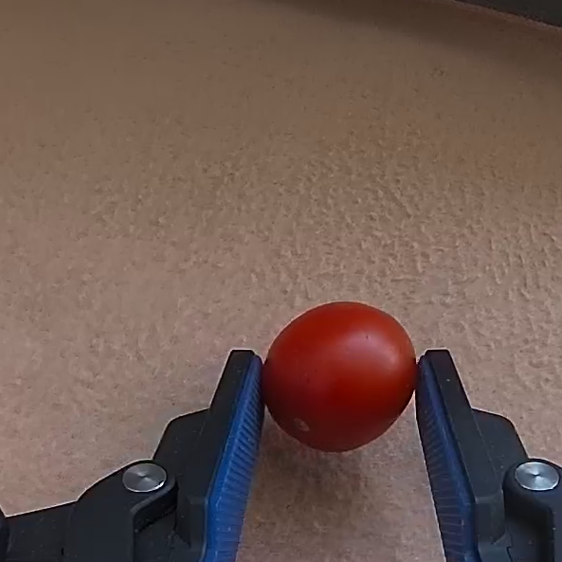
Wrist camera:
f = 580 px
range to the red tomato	4.3 inches
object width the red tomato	1.1 inches
